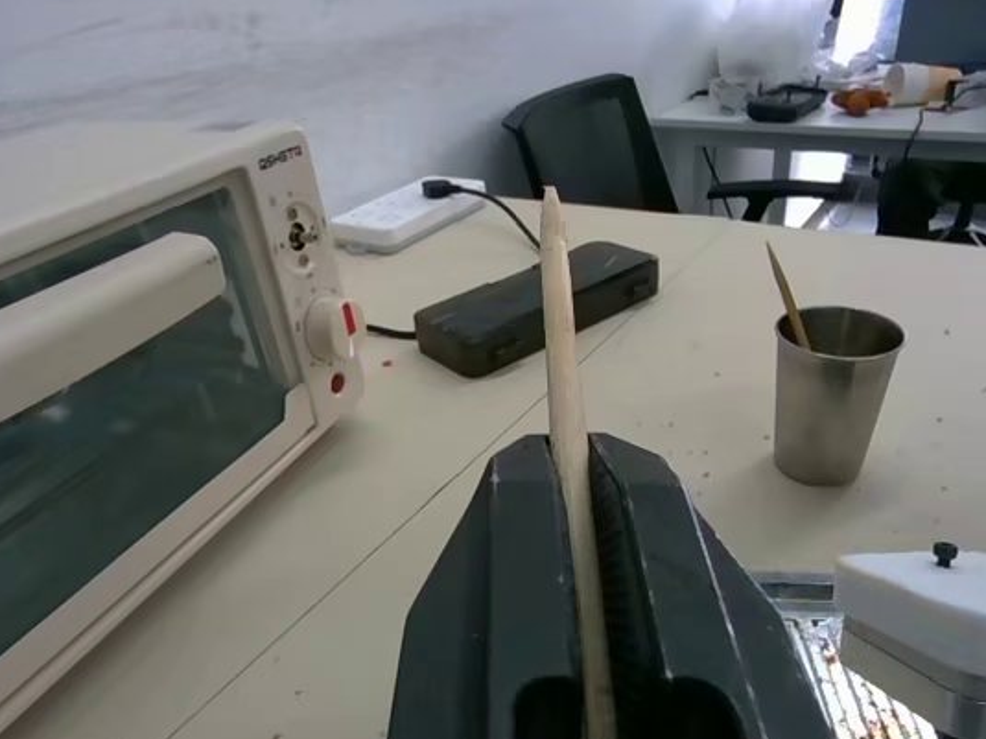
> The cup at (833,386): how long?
End to end, the cup at (833,386) spans about 9 cm.
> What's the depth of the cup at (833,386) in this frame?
From the lens, the cup at (833,386) is about 36 cm away.
